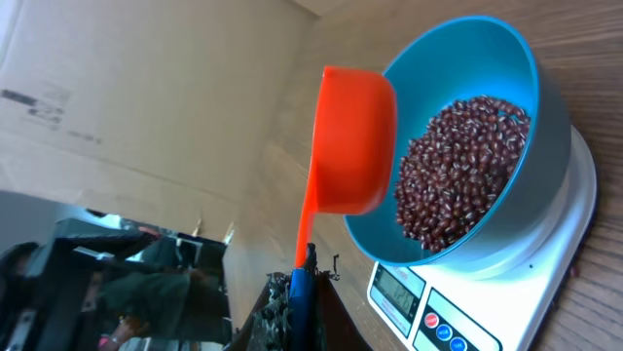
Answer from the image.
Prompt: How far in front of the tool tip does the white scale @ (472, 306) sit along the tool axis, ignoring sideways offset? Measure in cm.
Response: 9.4 cm.

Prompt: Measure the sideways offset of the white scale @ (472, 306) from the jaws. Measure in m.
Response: 0.116 m to the right.

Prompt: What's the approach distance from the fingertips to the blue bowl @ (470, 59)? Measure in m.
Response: 0.172 m.

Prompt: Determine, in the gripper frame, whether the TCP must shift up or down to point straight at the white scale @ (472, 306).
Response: Down.

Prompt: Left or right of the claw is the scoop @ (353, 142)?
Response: Right.

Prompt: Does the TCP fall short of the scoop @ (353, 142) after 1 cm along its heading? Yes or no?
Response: Yes.

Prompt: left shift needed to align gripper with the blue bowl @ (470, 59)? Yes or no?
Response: No.

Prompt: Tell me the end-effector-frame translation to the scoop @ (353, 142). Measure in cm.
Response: 1.6 cm to the right, 3.4 cm up and 3.6 cm forward.

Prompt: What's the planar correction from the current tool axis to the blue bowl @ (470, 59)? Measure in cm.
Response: 11.6 cm to the right and 5.2 cm up.

